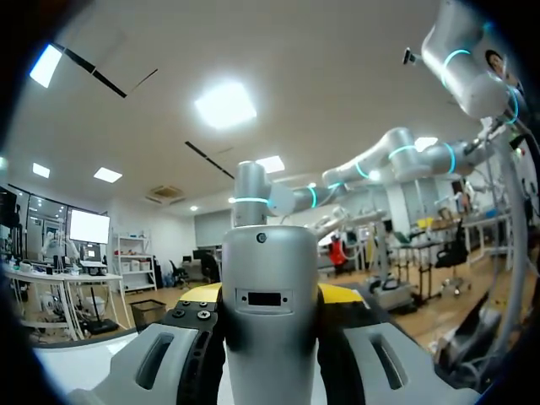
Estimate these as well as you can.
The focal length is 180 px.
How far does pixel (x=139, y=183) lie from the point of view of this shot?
Approximately 3.217 m.

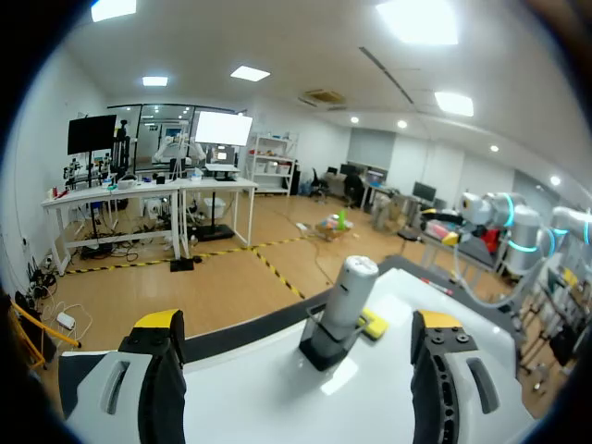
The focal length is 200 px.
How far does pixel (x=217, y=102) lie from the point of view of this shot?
Approximately 4.230 m.

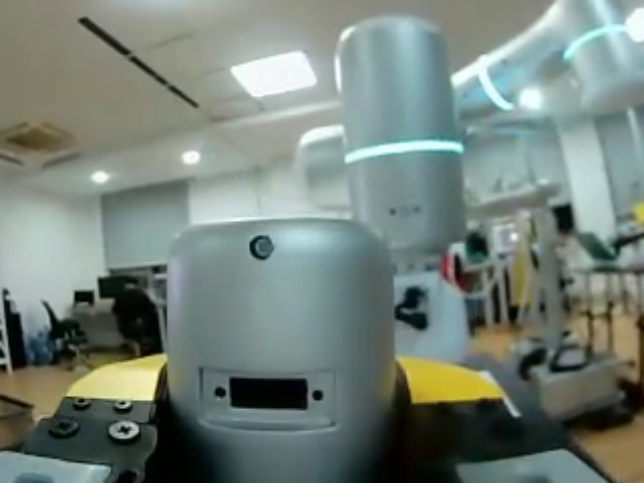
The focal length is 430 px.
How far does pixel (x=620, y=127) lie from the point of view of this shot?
Approximately 4.053 m.

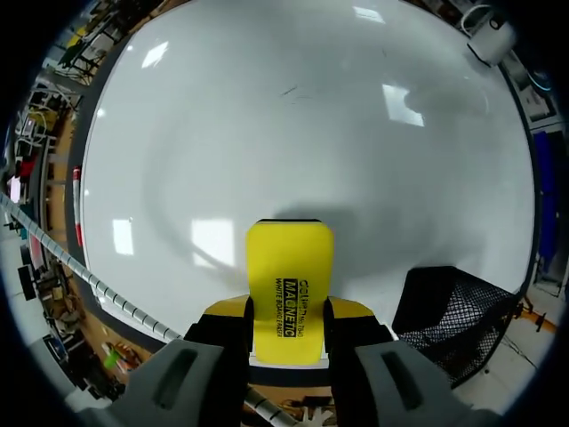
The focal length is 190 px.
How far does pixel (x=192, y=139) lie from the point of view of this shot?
Approximately 0.144 m.

